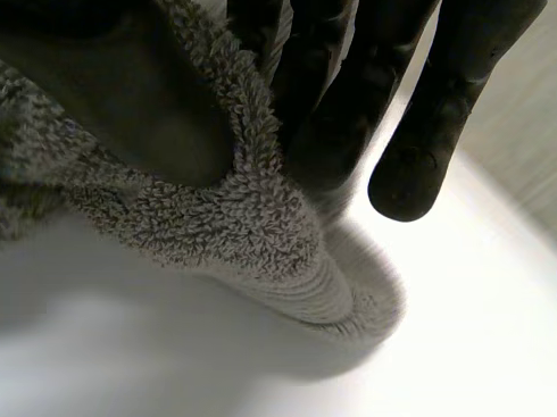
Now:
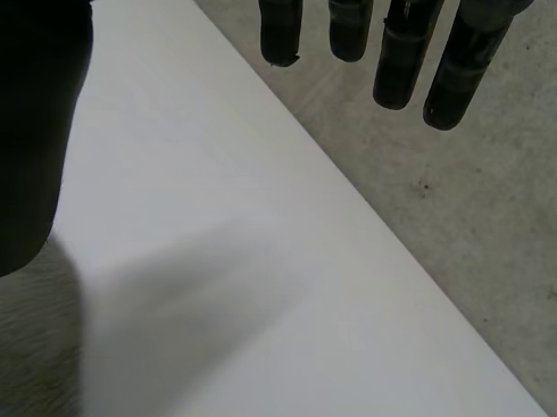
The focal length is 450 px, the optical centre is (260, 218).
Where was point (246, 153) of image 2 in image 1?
[495, 239]
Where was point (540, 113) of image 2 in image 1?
out of view
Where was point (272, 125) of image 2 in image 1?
[503, 216]
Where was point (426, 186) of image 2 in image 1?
out of view
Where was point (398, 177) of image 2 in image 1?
out of view
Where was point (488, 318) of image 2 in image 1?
out of view
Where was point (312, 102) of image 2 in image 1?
[540, 196]
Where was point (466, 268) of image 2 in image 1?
out of view
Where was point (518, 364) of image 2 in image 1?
out of view
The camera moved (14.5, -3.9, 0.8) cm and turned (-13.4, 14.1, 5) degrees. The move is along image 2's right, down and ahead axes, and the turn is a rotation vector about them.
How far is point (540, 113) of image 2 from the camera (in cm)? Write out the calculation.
Match in image 1: out of view, so can't triangulate
Depth ≈ 51.0 cm
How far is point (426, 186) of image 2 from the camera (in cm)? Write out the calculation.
Match in image 1: out of view, so can't triangulate
Depth ≈ 59.8 cm
